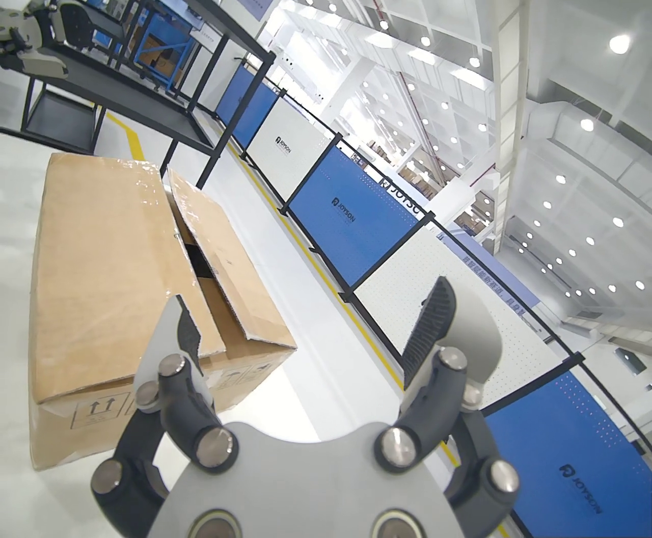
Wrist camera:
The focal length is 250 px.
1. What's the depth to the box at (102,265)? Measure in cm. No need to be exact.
About 21 centimetres.
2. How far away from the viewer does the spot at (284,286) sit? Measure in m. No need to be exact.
About 1.97 metres.
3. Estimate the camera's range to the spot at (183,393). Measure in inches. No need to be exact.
About 3 inches.
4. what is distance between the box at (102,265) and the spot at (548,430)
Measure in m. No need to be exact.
About 2.49 metres.
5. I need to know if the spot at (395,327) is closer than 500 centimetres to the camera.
Yep.
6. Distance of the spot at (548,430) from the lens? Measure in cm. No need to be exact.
About 156 centimetres.
